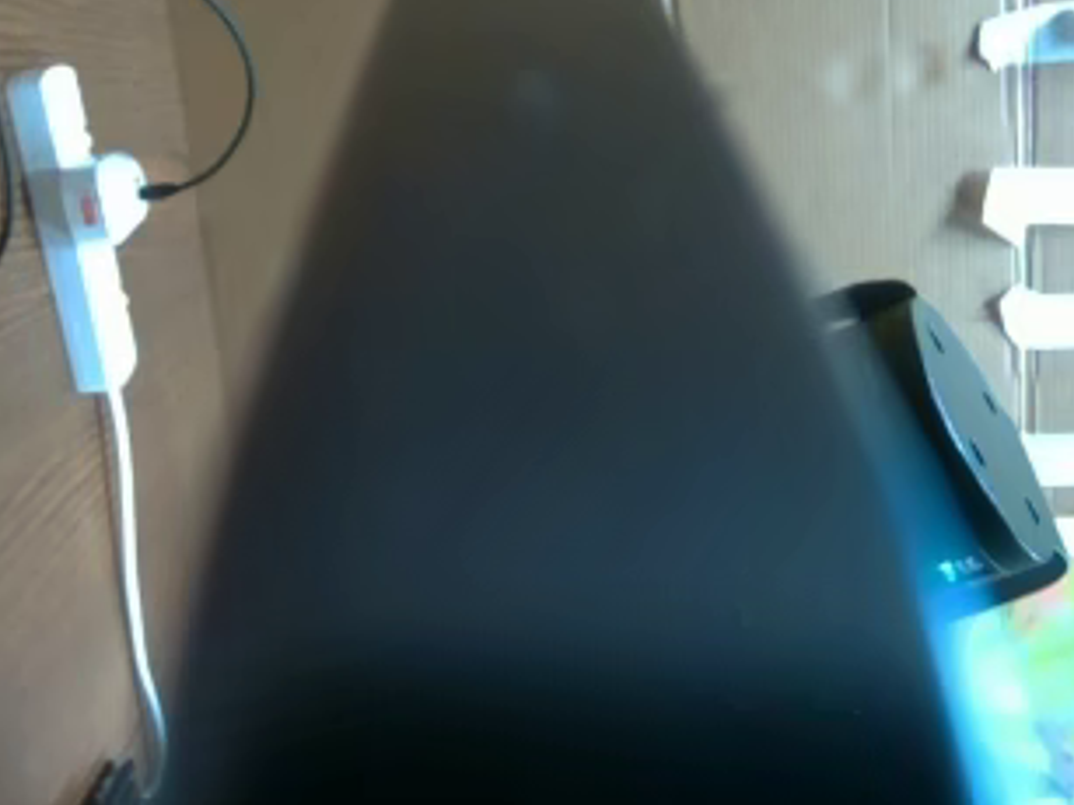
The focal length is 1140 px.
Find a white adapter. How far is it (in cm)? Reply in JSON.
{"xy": [89, 208], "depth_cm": 68.2}
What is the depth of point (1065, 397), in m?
1.042
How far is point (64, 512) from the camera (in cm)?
69.5
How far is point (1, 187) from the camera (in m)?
0.649
